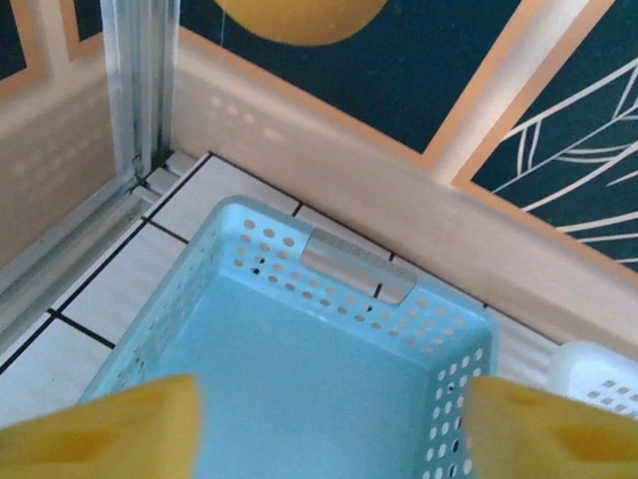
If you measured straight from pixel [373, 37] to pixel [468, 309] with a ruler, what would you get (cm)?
19.5 centimetres or so.
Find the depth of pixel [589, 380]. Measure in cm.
Estimated at 29.5 centimetres.
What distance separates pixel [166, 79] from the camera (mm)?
Depth: 385 millimetres.
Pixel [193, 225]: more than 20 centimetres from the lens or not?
yes
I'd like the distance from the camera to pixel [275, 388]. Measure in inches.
The camera is 12.6 inches from pixel [275, 388].
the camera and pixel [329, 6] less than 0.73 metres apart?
yes
